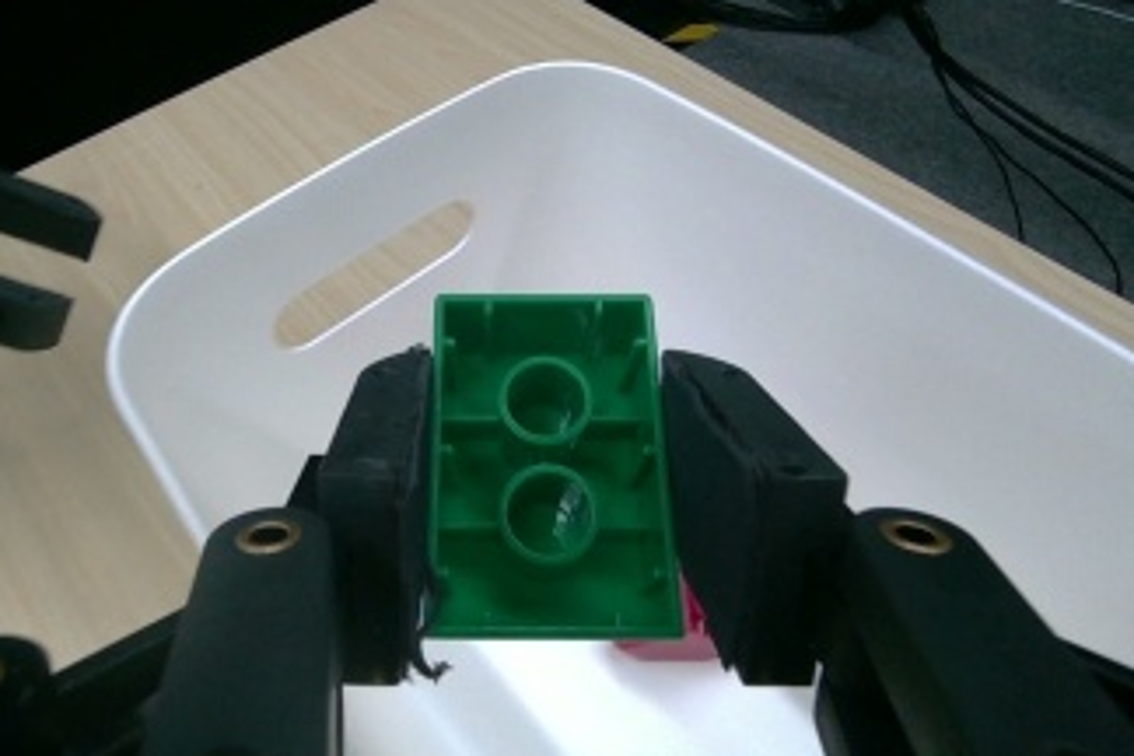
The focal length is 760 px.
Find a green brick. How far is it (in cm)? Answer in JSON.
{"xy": [547, 467], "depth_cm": 9.5}
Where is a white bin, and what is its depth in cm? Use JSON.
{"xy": [967, 344], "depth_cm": 20.1}
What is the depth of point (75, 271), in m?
0.405
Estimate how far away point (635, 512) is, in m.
0.097
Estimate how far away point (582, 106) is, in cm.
25.2
